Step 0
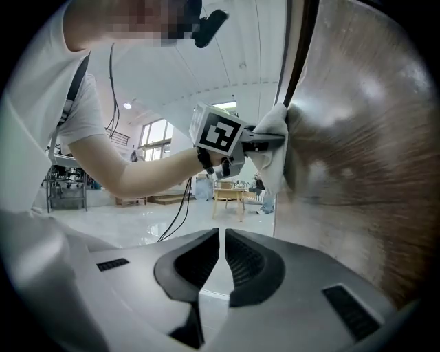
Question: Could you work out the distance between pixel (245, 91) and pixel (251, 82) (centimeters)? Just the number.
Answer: 36

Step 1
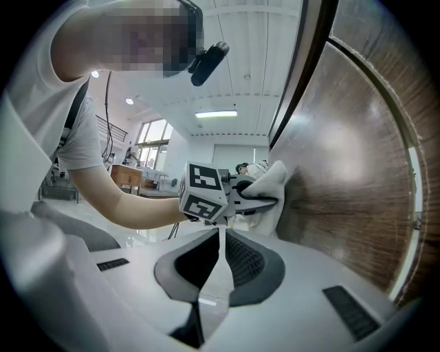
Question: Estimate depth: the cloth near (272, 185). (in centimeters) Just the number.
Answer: 19

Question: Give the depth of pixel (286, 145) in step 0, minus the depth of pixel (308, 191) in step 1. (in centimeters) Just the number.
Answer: 7

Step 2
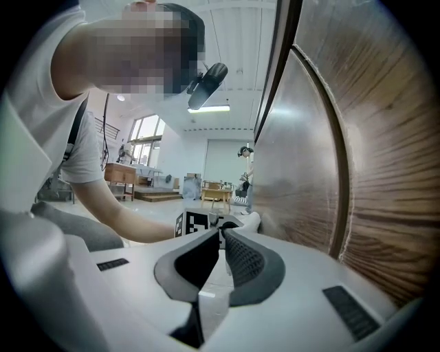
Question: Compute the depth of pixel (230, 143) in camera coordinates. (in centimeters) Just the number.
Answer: 480

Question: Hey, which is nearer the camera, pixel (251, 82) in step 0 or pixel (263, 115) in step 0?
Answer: pixel (251, 82) in step 0

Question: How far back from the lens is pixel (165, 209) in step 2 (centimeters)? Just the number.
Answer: 212

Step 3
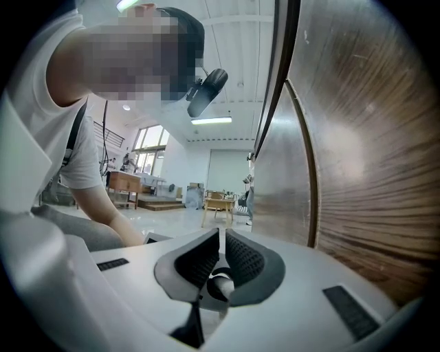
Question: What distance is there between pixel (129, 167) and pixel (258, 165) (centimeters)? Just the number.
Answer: 456

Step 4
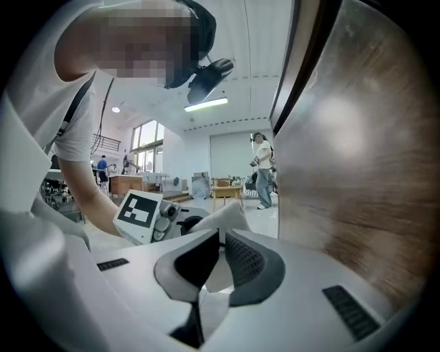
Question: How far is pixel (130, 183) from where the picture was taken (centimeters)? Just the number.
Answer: 184

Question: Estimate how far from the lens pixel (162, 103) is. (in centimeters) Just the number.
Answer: 265

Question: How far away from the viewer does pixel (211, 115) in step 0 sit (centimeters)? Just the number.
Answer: 14

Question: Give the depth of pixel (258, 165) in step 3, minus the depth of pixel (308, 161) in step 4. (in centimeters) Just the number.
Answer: 26

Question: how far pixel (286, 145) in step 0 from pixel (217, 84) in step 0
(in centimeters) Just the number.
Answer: 309

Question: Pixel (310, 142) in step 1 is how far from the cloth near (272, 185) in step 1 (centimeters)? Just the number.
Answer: 10

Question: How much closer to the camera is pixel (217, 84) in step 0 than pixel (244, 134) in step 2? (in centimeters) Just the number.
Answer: 238

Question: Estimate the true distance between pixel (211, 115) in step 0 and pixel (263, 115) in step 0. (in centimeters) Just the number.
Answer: 414

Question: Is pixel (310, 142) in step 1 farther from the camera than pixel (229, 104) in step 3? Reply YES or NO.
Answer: NO.

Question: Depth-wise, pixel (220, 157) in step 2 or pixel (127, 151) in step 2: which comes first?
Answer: pixel (127, 151) in step 2

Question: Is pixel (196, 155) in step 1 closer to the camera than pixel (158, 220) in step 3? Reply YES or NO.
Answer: NO.

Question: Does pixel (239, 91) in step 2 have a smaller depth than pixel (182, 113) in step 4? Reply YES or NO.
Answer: YES.

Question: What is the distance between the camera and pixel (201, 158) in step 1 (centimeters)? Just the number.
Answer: 483

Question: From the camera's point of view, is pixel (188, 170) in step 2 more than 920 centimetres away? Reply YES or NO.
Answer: NO.

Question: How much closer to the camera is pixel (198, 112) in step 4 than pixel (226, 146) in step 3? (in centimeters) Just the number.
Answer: 137

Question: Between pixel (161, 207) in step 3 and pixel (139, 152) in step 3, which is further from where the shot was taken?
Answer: pixel (139, 152) in step 3

